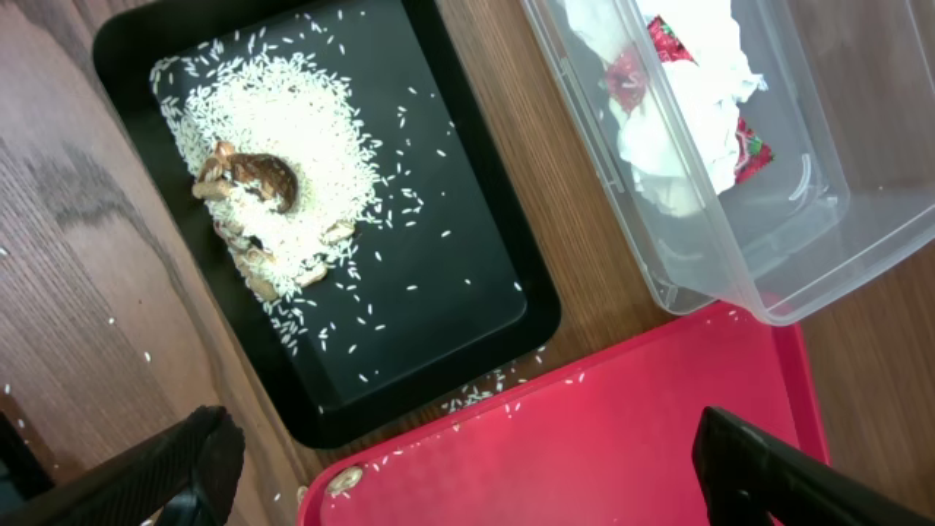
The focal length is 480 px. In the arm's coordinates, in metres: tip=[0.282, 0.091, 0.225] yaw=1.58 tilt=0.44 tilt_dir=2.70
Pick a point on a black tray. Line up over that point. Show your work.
Black tray: at (462, 328)
Going straight down, the gripper lands at: (397, 289)
Gap right in the picture ≈ 0.047 m
Gap up in the picture ≈ -0.028 m
Picture right, in the arm's axes = (cos(yaw), sin(yaw)) = (cos(1.58), sin(1.58)) = (-0.009, 1.000)
Picture up, in the arm's axes = (-sin(yaw), cos(yaw)) = (-1.000, -0.009)
Move = gap right * picture right + gap up * picture up = 0.047 * (-0.009, 1.000) + (-0.028) * (-1.000, -0.009) = (0.028, 0.047) m
Target = tip + move = (0.282, 0.091) + (0.028, 0.047) = (0.310, 0.138) m
Length of the move = sqrt(0.028^2 + 0.047^2) = 0.055 m
Lined up before the move (within 0.02 m)? 0.055 >= 0.02, so no
